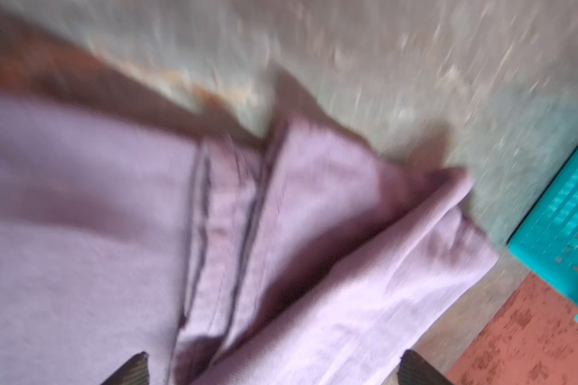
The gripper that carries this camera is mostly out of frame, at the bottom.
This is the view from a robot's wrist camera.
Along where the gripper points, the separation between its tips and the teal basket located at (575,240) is 209 millimetres.
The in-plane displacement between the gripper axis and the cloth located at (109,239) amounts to 70 millimetres left and 32 millimetres up.
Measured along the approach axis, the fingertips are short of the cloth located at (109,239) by 35 millimetres.
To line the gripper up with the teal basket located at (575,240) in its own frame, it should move 381 millimetres right and 76 millimetres down.
